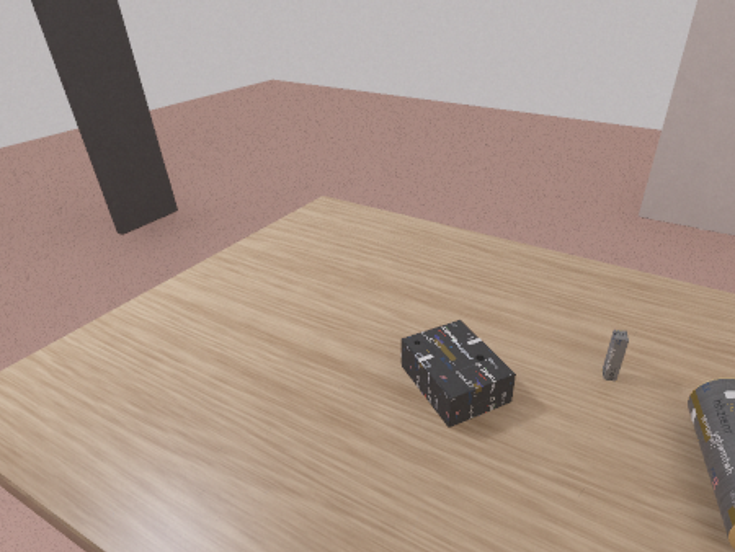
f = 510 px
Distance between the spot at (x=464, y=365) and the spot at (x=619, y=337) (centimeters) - 14.3 centimeters
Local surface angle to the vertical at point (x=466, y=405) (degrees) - 0 degrees
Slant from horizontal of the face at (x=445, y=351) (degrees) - 0 degrees
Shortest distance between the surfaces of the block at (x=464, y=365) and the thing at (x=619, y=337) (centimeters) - 9.7 centimeters
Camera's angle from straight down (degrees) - 59 degrees
